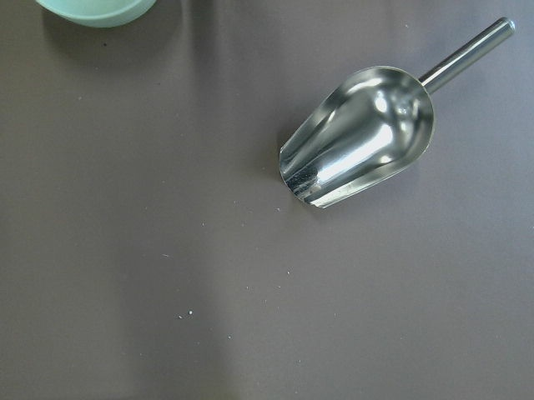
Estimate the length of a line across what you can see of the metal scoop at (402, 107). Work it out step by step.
True size ≈ 8.9 cm
Opposite edges: (367, 68), (430, 139)
Size in pixels = √((430 - 367)² + (139 - 68)²) = 95 px
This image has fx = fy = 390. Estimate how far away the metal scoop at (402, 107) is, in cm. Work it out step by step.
Distance = focal length · true size / size in pixels = 390 · 8.9 / 95 = 36.5 cm
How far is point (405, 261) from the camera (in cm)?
38.6
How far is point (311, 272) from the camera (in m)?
0.382
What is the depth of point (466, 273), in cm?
38.8
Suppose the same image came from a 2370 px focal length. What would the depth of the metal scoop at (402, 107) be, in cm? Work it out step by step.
Distance = focal length · true size / size in pixels = 2370 · 8.9 / 95 = 222.0 cm
